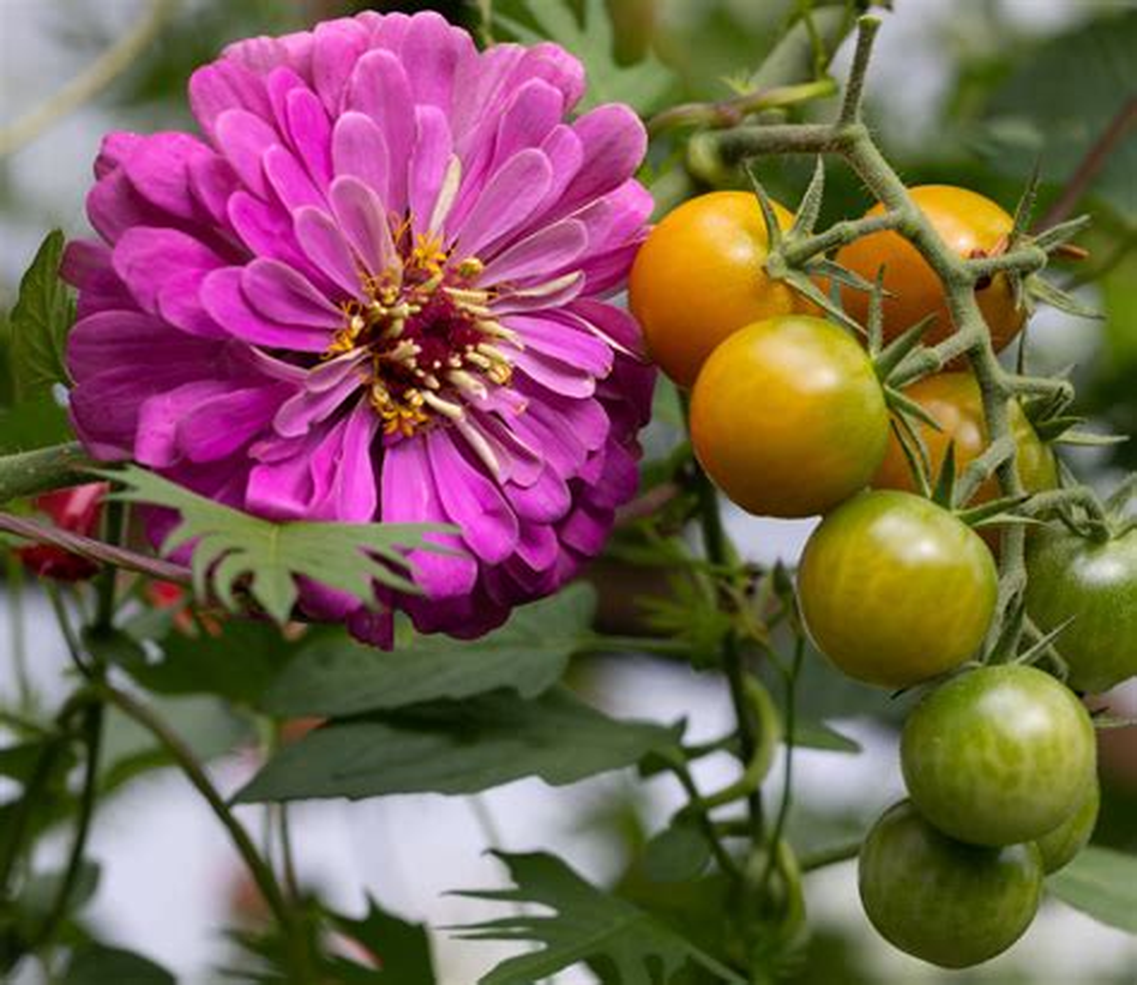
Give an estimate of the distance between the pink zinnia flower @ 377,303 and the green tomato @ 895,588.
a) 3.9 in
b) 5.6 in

a

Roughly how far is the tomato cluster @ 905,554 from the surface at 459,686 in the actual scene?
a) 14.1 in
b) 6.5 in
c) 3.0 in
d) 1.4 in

b

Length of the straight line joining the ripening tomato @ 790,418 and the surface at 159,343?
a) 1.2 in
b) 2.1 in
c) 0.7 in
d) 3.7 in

d

